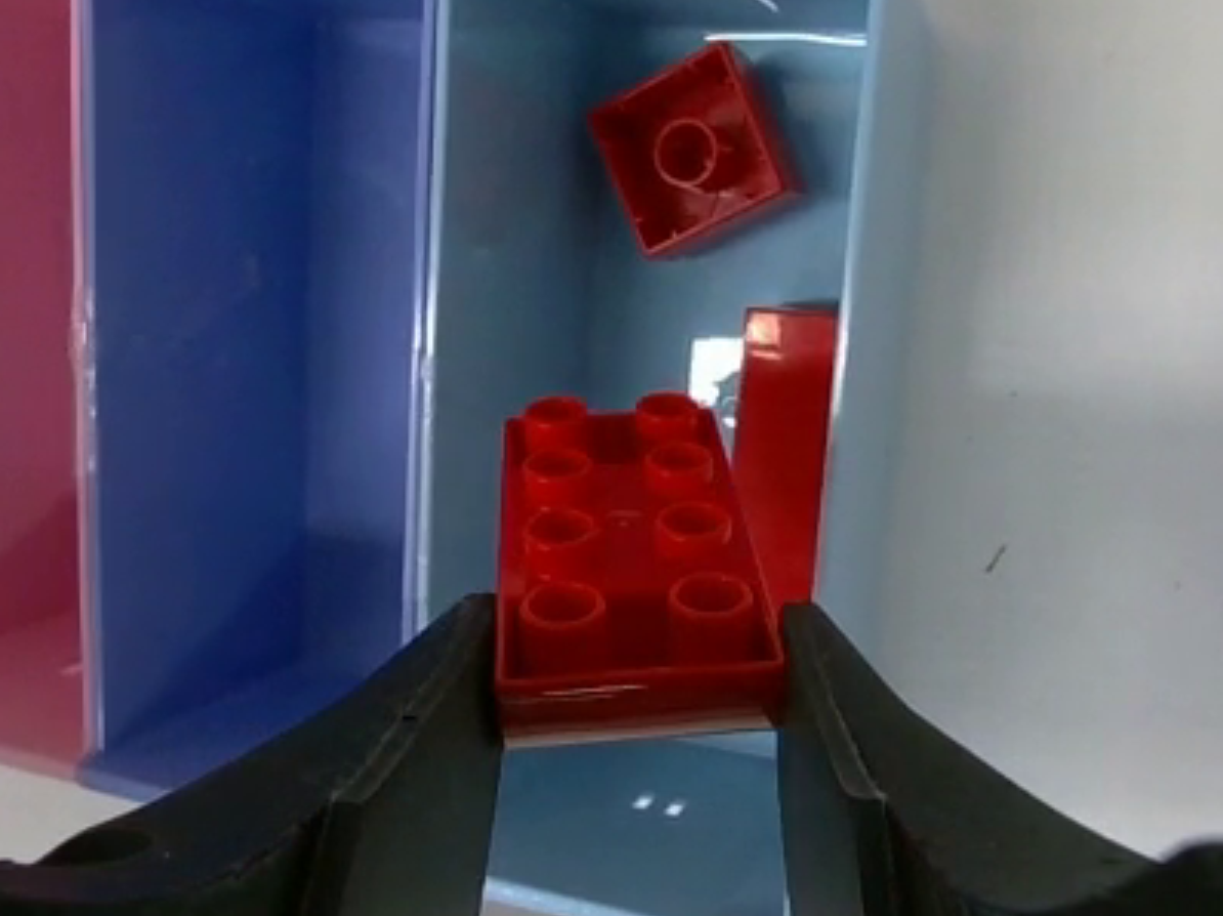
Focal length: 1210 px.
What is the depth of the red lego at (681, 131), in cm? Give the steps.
Physical size ≈ 3.2 cm
Endpoints: (655, 79), (727, 225)
Size in the image = √((727 − 655)² + (225 − 79)²) = 163 px
Distance = focal length × physical size / size in the image = 1210 × 3.2 / 163 = 23.8 cm
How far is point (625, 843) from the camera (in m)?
0.230
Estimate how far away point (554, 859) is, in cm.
22.3
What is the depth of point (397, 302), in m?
0.286
